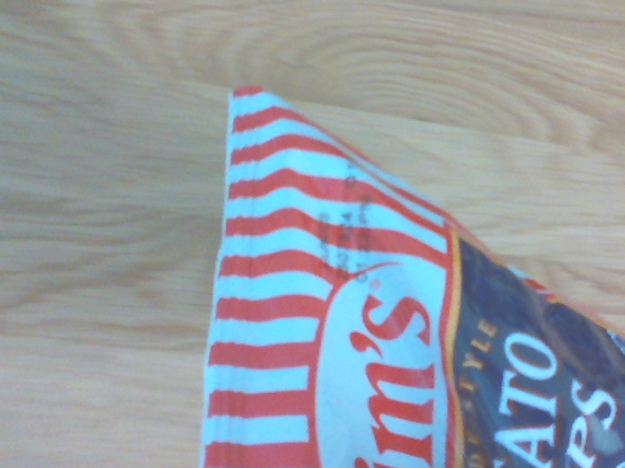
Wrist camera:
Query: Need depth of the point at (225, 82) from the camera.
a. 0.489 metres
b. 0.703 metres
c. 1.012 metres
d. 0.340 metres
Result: d. 0.340 metres
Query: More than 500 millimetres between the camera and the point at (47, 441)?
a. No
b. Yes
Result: a. No
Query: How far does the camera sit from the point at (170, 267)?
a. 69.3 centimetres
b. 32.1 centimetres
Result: b. 32.1 centimetres
